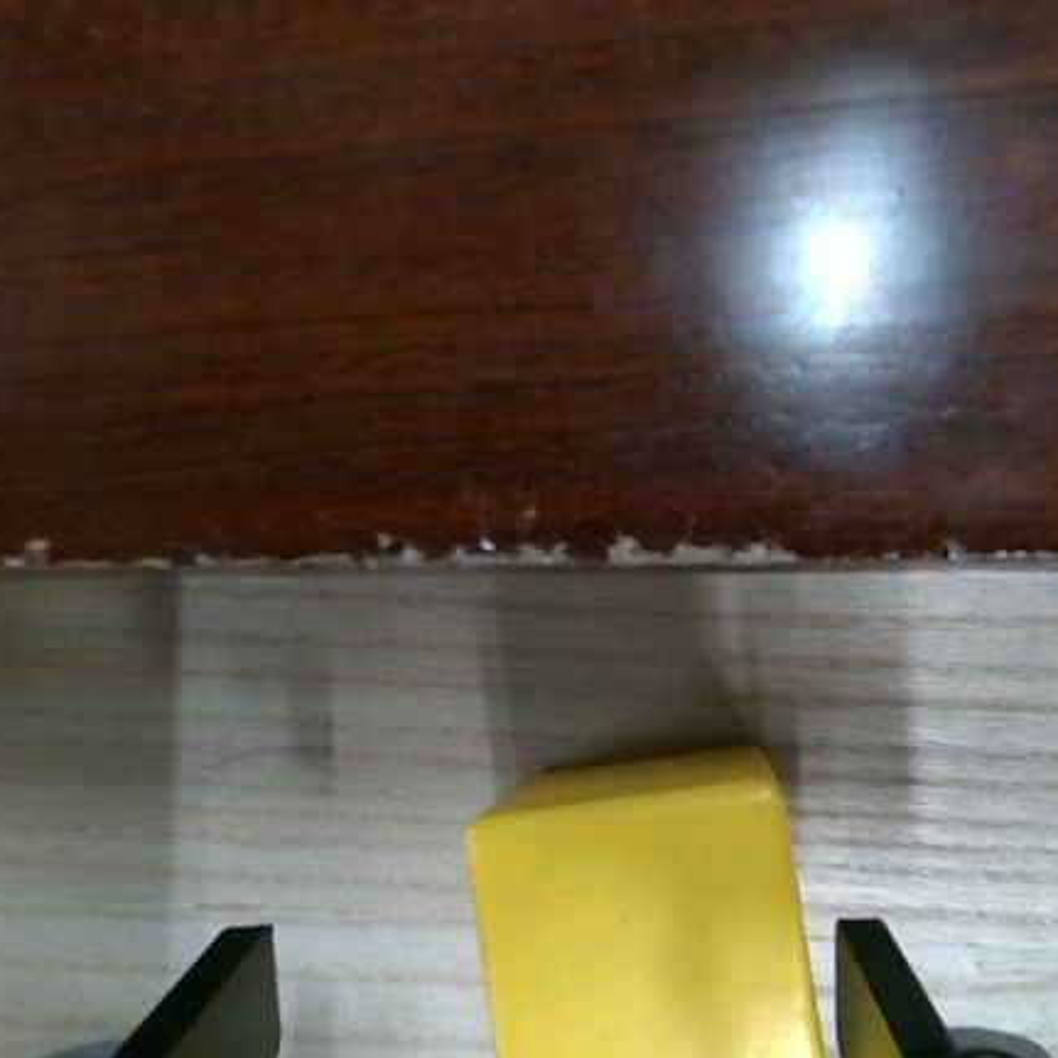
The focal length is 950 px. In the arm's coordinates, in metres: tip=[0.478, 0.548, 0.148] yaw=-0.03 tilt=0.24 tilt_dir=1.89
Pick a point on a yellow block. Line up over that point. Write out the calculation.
Yellow block: at (646, 938)
Spot straight below the gripper: (557, 938)
Gap right in the picture ≈ 0.016 m
Gap up in the picture ≈ 0.004 m
Picture right, in the arm's axes = (cos(yaw), sin(yaw)) = (cos(-0.03), sin(-0.03)) = (1.000, -0.030)
Picture up, in the arm's axes = (-sin(yaw), cos(yaw)) = (0.030, 1.000)
Move = gap right * picture right + gap up * picture up = 0.016 * (1.000, -0.030) + 0.004 * (0.030, 1.000) = (0.016, 0.004) m
Goal = tip + move = (0.478, 0.548) + (0.016, 0.004) = (0.494, 0.552) m
Distance to move = sqrt(0.016^2 + 0.004^2) = 0.016 m
Lined up before moving (within 0.02 m)? 0.016 < 0.02, so yes
